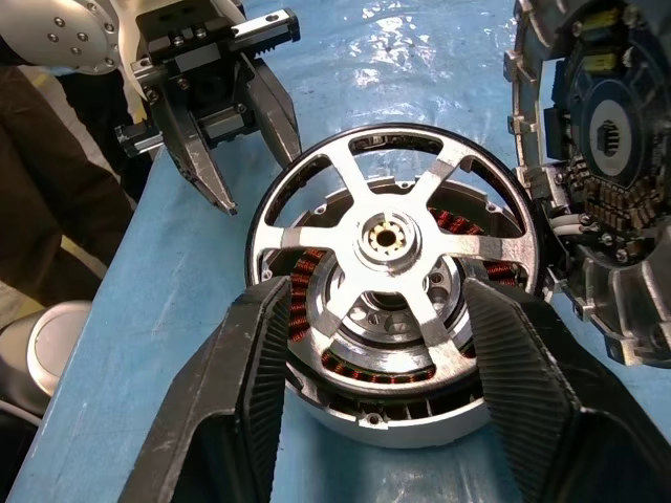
Depth to the spoked rotor near column 393, row 237, please. A rough figure will do. Answer: roughly 11 cm
What's the depth of the surface at column 469, row 284 in this frame? A rough figure will do. Answer: roughly 10 cm
Find the distance between the surface at column 548, row 166 and the camera. A rough figure will do. Answer: roughly 11 cm
Along the viewing direction, how far away is the surface at column 207, row 97? A rough figure will do. Answer: roughly 20 cm
